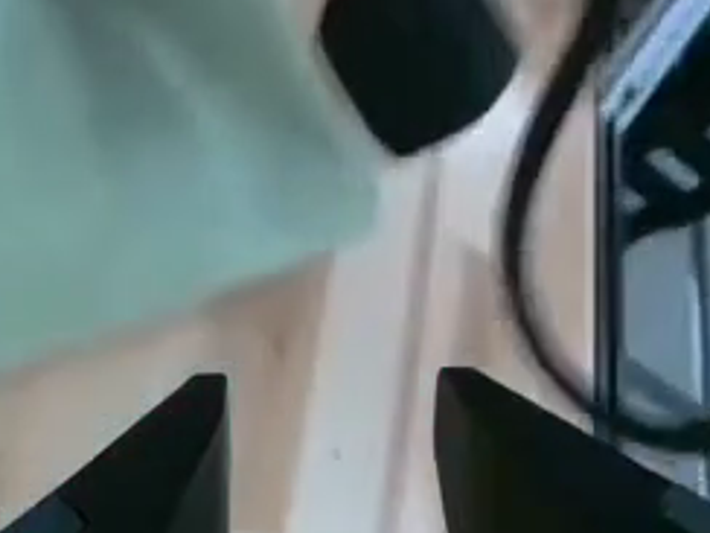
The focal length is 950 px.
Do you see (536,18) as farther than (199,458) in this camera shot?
Yes

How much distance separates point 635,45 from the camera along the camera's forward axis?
492 millimetres

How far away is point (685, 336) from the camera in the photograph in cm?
221.3

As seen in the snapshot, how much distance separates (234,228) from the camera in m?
0.282

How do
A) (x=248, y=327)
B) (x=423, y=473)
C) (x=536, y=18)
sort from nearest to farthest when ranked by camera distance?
(x=248, y=327)
(x=423, y=473)
(x=536, y=18)

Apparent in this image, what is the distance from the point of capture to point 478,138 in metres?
0.401

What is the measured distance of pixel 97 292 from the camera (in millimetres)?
245

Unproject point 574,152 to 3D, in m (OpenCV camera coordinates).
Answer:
(0.100, -0.053, 0.451)

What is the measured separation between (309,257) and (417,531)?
0.308 ft

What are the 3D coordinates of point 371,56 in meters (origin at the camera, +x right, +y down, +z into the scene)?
(0.003, -0.043, 0.194)

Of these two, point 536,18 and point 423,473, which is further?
point 536,18

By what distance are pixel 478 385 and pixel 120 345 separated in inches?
6.61

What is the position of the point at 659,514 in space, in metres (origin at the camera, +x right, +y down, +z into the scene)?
(0.022, 0.018, 0.073)

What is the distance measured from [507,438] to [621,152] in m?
0.420

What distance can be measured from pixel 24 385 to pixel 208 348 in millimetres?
59

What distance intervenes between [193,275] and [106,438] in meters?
0.055

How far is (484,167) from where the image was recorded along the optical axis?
1.300ft

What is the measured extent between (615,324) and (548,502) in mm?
363

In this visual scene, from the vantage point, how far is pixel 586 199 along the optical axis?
17.54 inches

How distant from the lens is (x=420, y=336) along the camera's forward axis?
33.6 cm

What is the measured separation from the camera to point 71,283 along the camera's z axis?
0.784ft

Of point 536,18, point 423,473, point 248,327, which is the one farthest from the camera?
point 536,18
